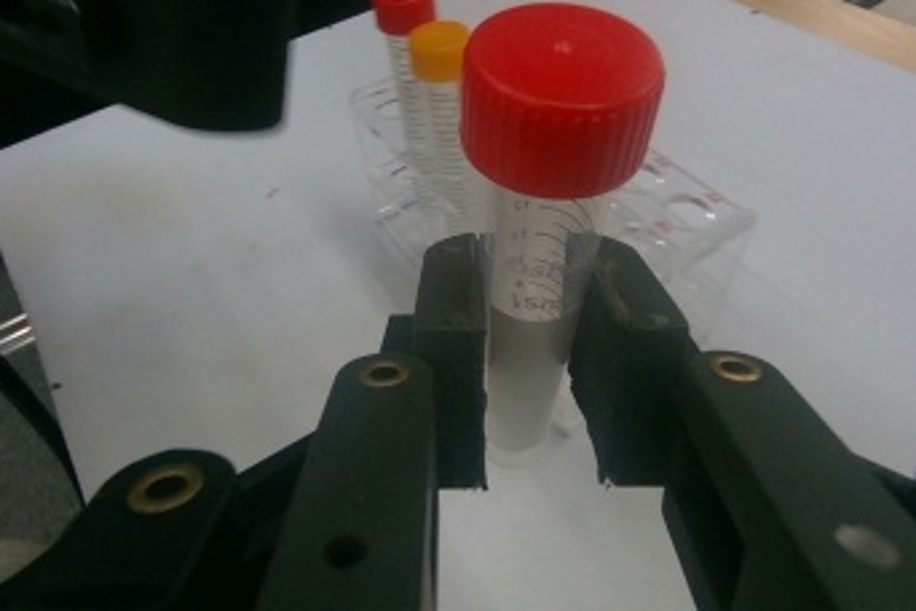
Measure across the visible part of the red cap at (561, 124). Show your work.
Actual span ≈ 1.9 cm
Edges: (558, 197), (566, 7)
Apparent span = √((566 - 558)² + (197 - 7)²) = 190 px
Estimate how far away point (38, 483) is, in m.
0.939
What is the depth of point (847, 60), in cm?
37.9
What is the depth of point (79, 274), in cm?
29.1
